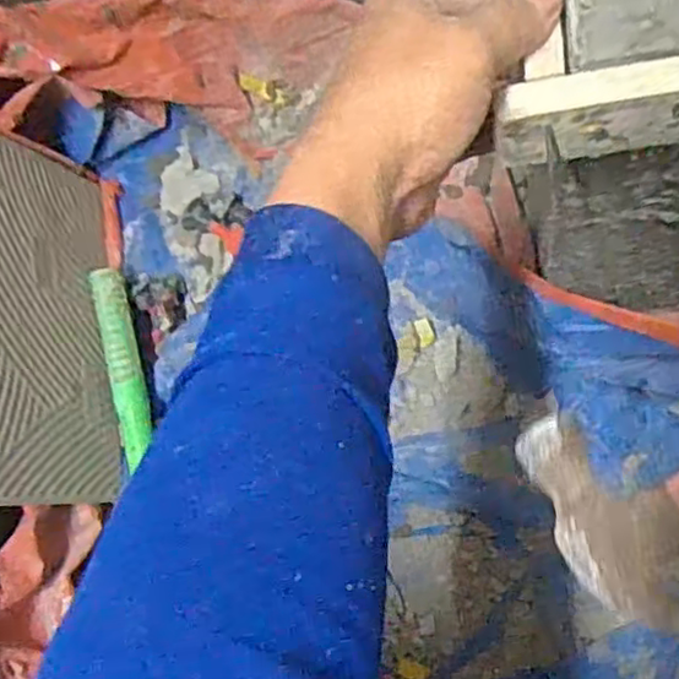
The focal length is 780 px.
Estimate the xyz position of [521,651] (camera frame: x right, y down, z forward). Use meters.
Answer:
(0.160, 0.273, 0.637)

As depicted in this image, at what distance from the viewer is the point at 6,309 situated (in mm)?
660

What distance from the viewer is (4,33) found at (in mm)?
704

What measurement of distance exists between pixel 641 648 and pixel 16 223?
0.626m

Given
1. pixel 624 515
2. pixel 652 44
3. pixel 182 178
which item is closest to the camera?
pixel 624 515

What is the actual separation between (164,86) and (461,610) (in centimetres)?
54.3

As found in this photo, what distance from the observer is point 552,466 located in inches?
11.97

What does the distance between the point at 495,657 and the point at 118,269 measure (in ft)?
1.656

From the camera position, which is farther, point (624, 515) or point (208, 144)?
point (208, 144)

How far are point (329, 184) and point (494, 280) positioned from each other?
417 mm

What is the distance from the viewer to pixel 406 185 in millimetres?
311

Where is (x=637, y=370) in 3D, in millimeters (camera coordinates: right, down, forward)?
(245, 27, 626)

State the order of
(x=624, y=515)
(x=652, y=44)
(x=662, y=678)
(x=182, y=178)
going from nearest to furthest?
1. (x=624, y=515)
2. (x=652, y=44)
3. (x=662, y=678)
4. (x=182, y=178)

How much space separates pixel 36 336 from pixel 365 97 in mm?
468

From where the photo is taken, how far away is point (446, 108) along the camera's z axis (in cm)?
30.9

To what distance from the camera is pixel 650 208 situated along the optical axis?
1.516 ft

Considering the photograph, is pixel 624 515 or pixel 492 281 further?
pixel 492 281

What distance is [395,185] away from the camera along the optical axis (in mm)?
307

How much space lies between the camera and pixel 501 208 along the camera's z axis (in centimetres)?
69.4

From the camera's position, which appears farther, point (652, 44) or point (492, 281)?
point (492, 281)

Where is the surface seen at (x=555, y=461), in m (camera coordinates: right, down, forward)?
(0.087, 0.050, 0.304)

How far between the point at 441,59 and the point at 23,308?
1.573 ft

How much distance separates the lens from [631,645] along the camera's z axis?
61.0 centimetres
